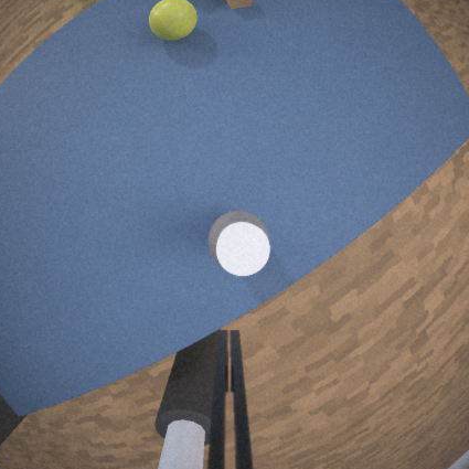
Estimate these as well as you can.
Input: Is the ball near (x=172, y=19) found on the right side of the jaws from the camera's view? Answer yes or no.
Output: no
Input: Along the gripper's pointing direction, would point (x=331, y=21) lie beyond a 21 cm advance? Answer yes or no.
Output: no
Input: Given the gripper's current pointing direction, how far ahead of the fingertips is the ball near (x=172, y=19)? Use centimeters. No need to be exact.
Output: Around 11 cm forward.
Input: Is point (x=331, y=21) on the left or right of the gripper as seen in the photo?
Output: The answer is right.
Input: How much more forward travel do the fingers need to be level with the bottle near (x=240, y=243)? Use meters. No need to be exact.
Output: 0.04 m more.
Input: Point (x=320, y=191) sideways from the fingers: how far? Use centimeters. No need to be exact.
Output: Estimate: 10 cm right.
